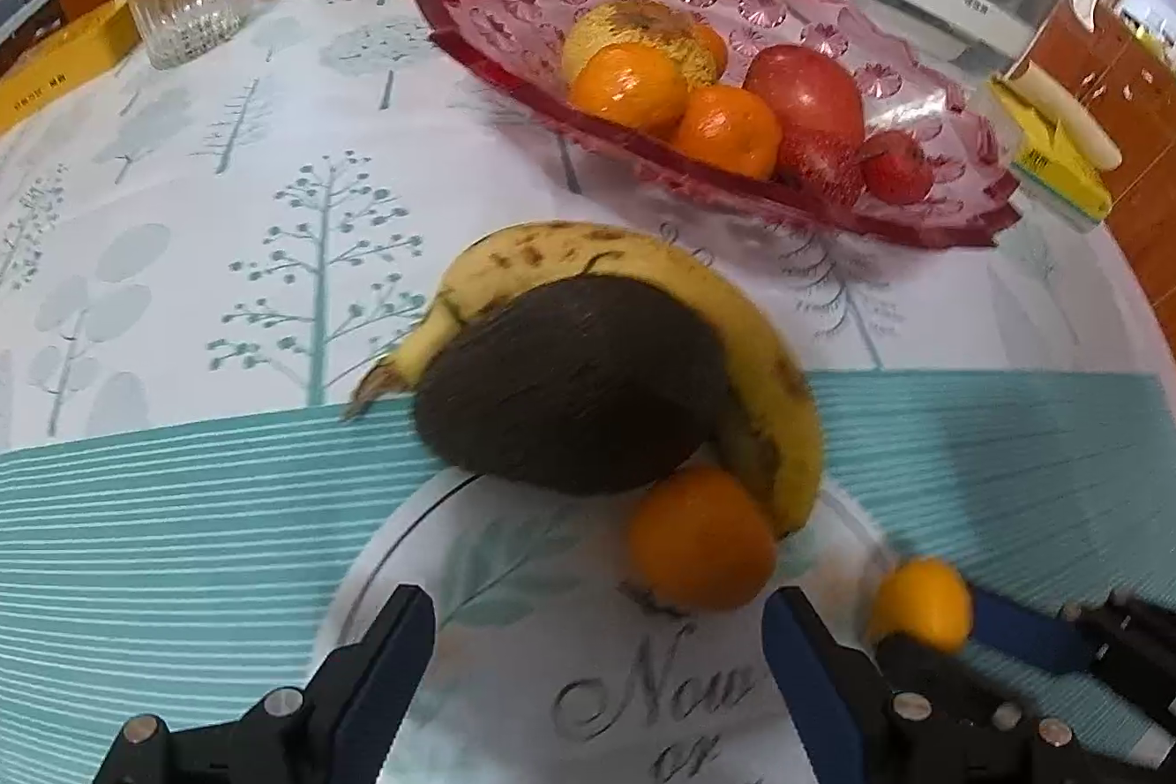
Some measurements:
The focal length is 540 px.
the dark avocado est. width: 7 cm
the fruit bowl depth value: 19 cm
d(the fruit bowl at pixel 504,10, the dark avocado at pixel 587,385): 21 cm
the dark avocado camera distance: 12 cm
